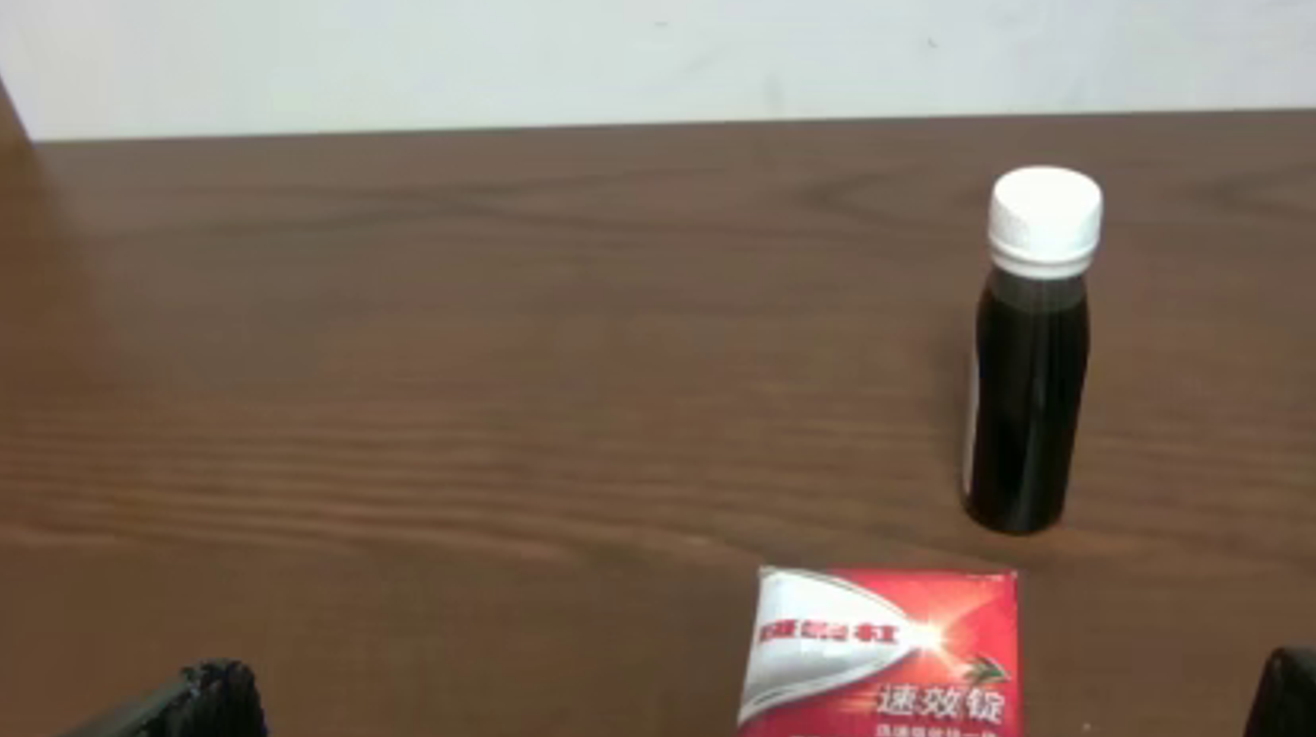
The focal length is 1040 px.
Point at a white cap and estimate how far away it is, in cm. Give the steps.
Location: (1047, 198)
Endpoints: (1045, 166), (1045, 277)
Size in the image = 277 - 166 = 111 px
Actual size ≈ 3.0 cm
Distance = focal length × actual size / size in the image = 1040 × 3.0 / 111 = 28.1 cm
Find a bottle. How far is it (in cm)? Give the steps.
Location: (1031, 338)
Endpoints: (973, 344), (1084, 356)
Size in the image = √((1084 - 973)² + (356 - 344)²) = 112 px
Actual size ≈ 3.1 cm
Distance = focal length × actual size / size in the image = 1040 × 3.1 / 112 = 28.8 cm
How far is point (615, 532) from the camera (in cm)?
34.2
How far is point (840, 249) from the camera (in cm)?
47.9
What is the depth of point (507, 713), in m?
0.289
